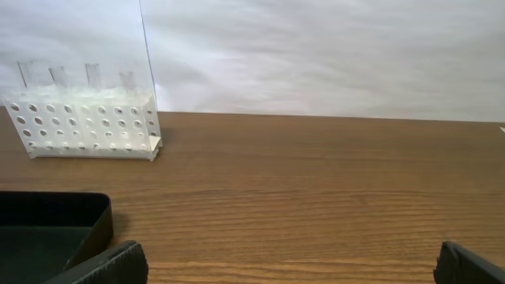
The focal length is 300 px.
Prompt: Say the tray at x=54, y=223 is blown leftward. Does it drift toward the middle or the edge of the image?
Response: the edge

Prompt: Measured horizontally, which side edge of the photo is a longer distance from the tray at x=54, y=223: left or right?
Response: right

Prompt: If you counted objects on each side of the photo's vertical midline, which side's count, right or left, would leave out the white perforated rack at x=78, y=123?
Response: right

